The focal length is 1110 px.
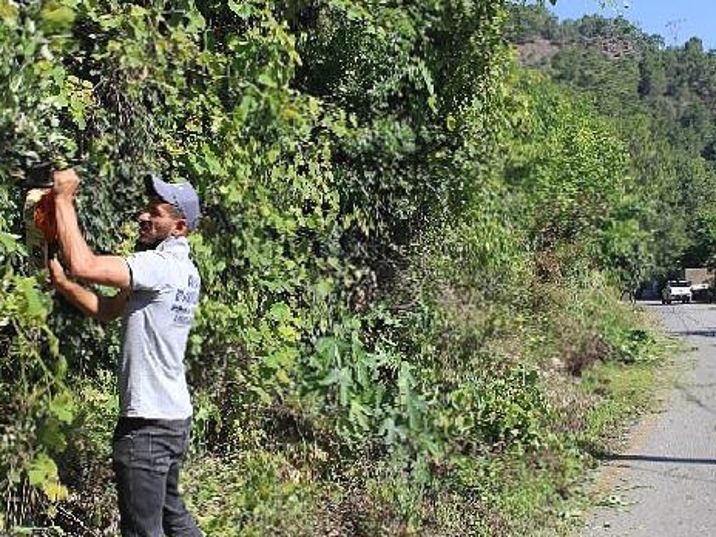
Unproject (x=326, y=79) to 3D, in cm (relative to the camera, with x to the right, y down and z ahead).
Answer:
(-23, -139, 812)

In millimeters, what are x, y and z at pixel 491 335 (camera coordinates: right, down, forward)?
(1267, 637, 10508)

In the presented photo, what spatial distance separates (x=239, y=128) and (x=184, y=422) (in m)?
1.73

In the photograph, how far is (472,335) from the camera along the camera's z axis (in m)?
9.83

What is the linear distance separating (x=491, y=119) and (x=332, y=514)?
4943 mm

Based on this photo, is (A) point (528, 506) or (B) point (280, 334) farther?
(A) point (528, 506)

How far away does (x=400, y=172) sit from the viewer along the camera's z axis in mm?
8682

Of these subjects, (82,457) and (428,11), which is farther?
(428,11)

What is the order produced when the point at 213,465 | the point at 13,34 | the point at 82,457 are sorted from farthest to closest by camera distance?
the point at 213,465, the point at 82,457, the point at 13,34

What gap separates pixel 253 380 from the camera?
570 centimetres

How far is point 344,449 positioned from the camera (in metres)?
6.65

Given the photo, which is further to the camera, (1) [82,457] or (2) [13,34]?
(1) [82,457]

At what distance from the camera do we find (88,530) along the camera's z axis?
4883mm

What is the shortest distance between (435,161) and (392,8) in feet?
4.83

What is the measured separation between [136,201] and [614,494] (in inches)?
214

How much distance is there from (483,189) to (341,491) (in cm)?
421

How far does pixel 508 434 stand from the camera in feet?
30.0

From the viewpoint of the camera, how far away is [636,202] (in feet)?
94.7

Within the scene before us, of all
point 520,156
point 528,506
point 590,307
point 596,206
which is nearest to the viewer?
point 528,506

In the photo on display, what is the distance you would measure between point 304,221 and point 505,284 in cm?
660

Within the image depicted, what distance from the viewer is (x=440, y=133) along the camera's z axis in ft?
29.8

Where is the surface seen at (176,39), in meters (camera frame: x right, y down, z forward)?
(-0.83, -1.05, 5.05)

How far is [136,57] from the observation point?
15.7ft
